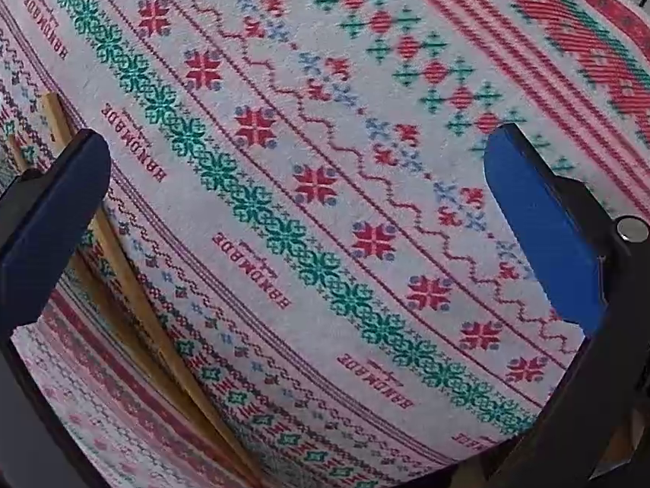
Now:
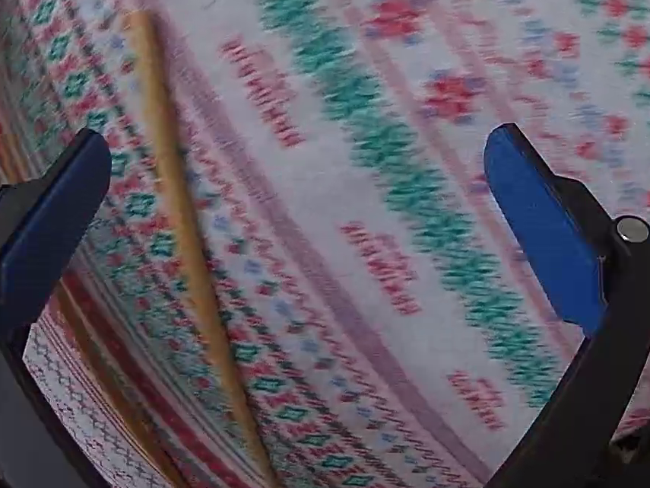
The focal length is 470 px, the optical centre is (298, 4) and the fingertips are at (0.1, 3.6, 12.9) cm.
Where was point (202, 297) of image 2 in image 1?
[143, 305]
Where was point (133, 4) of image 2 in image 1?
[44, 89]
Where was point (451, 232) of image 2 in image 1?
[292, 236]
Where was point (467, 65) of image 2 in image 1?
[261, 98]
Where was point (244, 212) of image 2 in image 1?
[147, 234]
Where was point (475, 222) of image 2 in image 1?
[307, 227]
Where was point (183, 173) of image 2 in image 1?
[104, 210]
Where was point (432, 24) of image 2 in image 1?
[226, 71]
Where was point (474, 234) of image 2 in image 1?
[310, 236]
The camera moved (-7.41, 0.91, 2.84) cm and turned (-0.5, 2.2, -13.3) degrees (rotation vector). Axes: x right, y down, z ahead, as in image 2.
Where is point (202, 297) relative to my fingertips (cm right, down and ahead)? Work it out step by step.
Same point in image 1: (143, 305)
Lens distortion: too large to triangulate
Estimated depth ≈ 14.6 cm
Right of the camera ≈ -3.5 cm
Down from the camera ≈ 10.8 cm
Offset = (right, down, depth) - fingertips = (-3.5, 10.8, 14.6) - (0.1, 3.6, 12.9) = (-3.6, 7.2, 1.7) cm
If I closed now, would that point be between the fingertips? no
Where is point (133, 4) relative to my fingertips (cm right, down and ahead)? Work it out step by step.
Same point in image 1: (44, 89)
Lens distortion: too large to triangulate
Estimated depth ≈ 16.6 cm
Right of the camera ≈ -6.1 cm
Down from the camera ≈ 0.0 cm
Offset = (right, down, depth) - fingertips = (-6.1, 0.0, 16.6) - (0.1, 3.6, 12.9) = (-6.2, -3.6, 3.7) cm
If I closed now, would that point be between the fingertips? no
